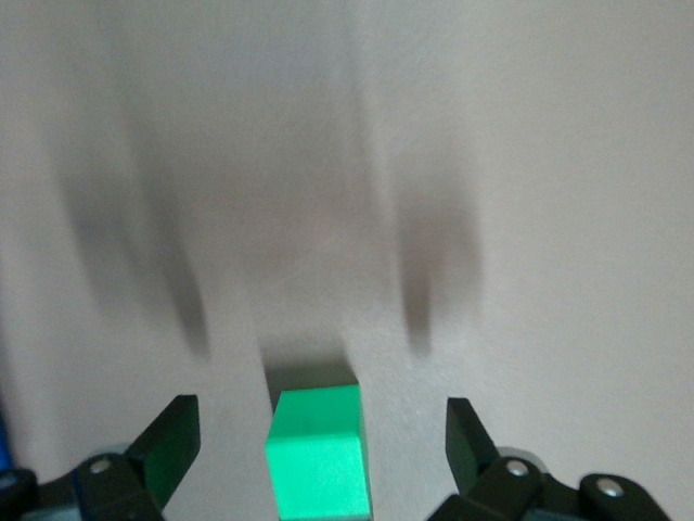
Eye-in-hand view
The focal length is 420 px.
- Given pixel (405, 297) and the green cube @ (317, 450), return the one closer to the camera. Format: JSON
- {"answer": "green cube @ (317, 450)"}
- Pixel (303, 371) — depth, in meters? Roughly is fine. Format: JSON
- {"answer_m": 0.18}
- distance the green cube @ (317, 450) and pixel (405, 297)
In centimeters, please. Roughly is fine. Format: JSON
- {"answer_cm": 7}
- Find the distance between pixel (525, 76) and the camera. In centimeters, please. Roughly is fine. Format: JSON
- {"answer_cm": 15}
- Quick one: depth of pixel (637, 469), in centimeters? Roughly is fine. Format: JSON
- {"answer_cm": 18}
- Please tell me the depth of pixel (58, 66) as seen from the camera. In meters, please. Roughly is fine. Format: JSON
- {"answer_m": 0.15}
